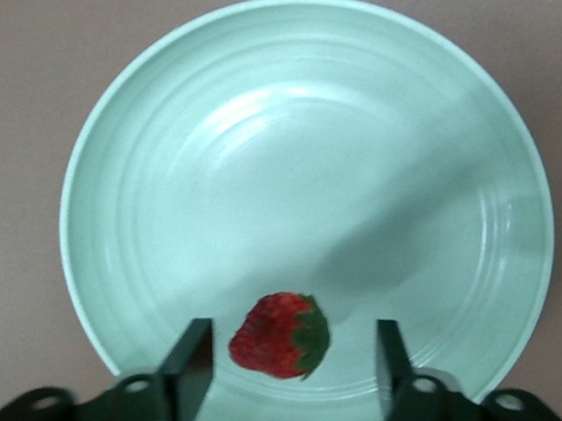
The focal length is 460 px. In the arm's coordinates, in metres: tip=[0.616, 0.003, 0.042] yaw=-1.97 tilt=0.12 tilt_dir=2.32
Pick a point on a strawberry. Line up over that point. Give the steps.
Strawberry: at (280, 341)
Going straight down, the gripper lands at: (293, 341)
Error right in the image ≈ -0.003 m
Error up in the image ≈ 0.006 m
Image right, in the arm's axes = (cos(yaw), sin(yaw)) = (cos(-1.97), sin(-1.97)) = (-0.389, -0.921)
Image up, in the arm's axes = (-sin(yaw), cos(yaw)) = (0.921, -0.389)
Move = error right × image right + error up × image up = -0.003 × (-0.389, -0.921) + 0.006 × (0.921, -0.389) = (0.007, 0.000) m
Target = tip + move = (0.616, 0.003) + (0.007, 0.000) = (0.623, 0.003) m
Distance to move = √(0.007² + 0.000²) = 0.007 m
Already lined up (within 0.02 m)? 0.007 < 0.02, so yes
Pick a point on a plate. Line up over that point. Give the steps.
Plate: at (304, 143)
Going straight down, the gripper lands at: (293, 341)
Error right in the image ≈ 0.002 m
Error up in the image ≈ 0.066 m
Image right, in the arm's axes = (cos(yaw), sin(yaw)) = (cos(-1.97), sin(-1.97)) = (-0.389, -0.921)
Image up, in the arm's axes = (-sin(yaw), cos(yaw)) = (0.921, -0.389)
Move = error right × image right + error up × image up = 0.002 × (-0.389, -0.921) + 0.066 × (0.921, -0.389) = (0.060, -0.028) m
Target = tip + move = (0.616, 0.003) + (0.060, -0.028) = (0.676, -0.025) m
Distance to move = √(0.060² + (-0.028)²) = 0.066 m
Already lined up (within 0.02 m)? 0.066 ≥ 0.02, so no
